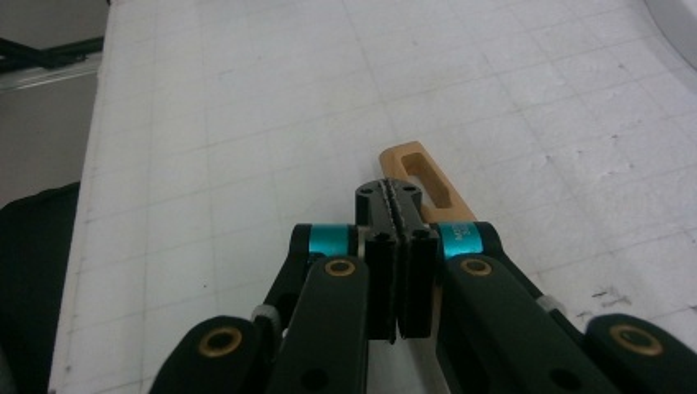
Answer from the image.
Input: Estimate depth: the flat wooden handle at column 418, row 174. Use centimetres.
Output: 10.7 centimetres
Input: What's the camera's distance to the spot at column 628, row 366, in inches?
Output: 1.9 inches
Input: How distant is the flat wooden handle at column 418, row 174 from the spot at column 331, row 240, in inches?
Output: 1.5 inches
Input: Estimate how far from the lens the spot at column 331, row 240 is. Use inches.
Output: 3.2 inches
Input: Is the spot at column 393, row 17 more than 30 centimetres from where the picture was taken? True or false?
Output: false
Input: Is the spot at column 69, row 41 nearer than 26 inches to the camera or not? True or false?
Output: false
